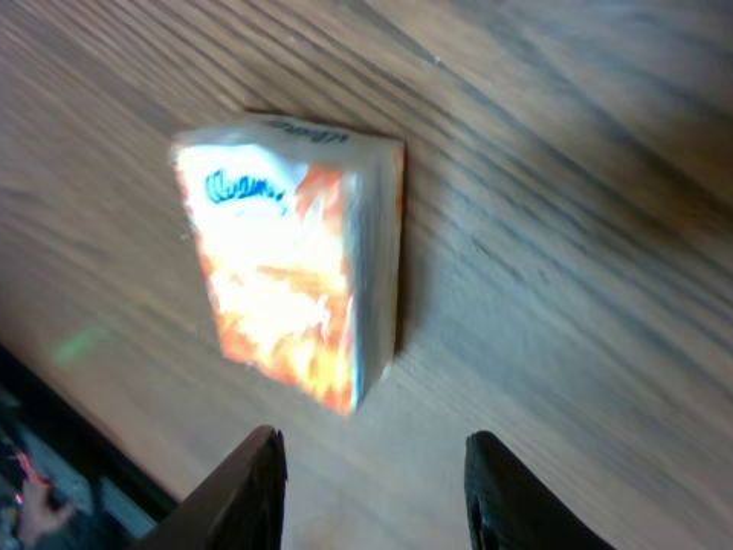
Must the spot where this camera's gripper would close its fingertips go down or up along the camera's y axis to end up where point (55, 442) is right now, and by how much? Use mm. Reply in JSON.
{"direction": "down", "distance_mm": 82}

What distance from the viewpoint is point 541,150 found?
0.102m

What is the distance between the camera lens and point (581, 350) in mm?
120

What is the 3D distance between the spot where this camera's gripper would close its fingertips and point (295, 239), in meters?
0.051

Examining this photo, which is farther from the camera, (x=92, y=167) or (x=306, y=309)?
(x=92, y=167)

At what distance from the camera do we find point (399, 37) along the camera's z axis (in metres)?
0.106

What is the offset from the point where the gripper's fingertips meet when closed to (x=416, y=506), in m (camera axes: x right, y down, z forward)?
(0.016, 0.057, 0.099)

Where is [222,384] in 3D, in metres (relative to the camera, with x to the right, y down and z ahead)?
(-0.065, 0.050, 0.228)

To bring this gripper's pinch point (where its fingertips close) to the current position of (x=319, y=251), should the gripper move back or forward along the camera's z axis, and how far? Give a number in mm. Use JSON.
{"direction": "forward", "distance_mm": 19}

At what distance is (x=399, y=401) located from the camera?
0.167m

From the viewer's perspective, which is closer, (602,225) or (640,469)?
(602,225)

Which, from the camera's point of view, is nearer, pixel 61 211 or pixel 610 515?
pixel 610 515

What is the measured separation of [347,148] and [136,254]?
5.39 inches

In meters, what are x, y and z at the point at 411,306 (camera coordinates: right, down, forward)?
(0.013, 0.009, 0.143)

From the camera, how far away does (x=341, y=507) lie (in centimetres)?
22.8

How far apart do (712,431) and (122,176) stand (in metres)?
0.203

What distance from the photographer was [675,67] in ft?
0.271

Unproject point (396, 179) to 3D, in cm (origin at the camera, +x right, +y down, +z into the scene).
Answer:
(0.7, -2.3, 12.0)

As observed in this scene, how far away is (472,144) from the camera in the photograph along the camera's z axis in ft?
0.358

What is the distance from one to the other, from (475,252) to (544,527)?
0.242 feet

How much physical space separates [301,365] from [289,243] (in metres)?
0.039

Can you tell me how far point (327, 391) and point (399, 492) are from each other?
0.081m

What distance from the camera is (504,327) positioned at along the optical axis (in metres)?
0.129

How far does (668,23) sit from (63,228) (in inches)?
9.81

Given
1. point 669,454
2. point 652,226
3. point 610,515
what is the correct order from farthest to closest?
point 610,515
point 669,454
point 652,226

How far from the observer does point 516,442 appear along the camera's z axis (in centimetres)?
14.7

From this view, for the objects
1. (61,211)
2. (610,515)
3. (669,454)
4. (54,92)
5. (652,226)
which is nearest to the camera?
(652,226)
